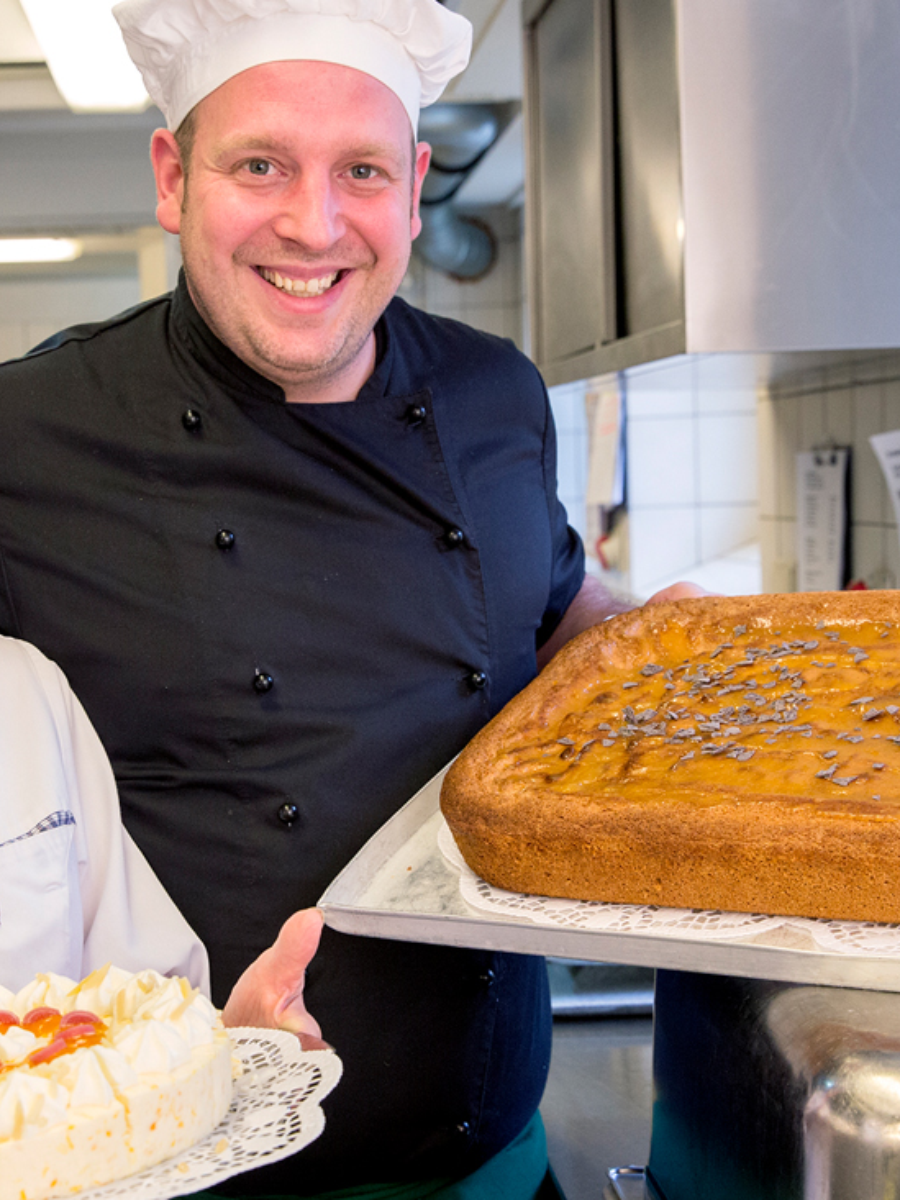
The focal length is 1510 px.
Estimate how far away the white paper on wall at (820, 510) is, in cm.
274.8
